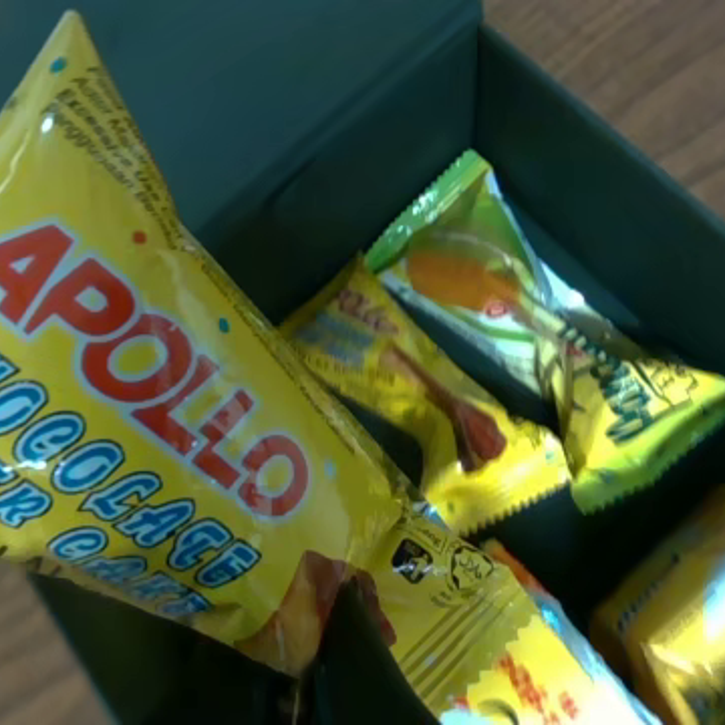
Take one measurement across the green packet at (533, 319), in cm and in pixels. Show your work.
True span ≈ 11.8 cm
Opposite edges: (414, 201), (674, 460)
Span in pixels = √((674 - 414)² + (460 - 201)²) = 367 px
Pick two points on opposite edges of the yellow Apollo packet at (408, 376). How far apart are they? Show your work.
True span ≈ 9.6 cm
Opposite edges: (327, 286), (522, 504)
Span in pixels = √((522 - 327)² + (504 - 286)²) = 292 px
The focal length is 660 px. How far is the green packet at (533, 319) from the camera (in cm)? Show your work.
Depth = focal length · true span / span in pixels = 660 · 11.8 / 367 = 21.2 cm
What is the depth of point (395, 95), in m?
0.18
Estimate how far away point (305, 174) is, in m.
0.18
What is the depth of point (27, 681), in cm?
25.1
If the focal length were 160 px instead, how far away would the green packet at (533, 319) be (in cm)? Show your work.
Depth = focal length · true span / span in pixels = 160 · 11.8 / 367 = 5.1 cm
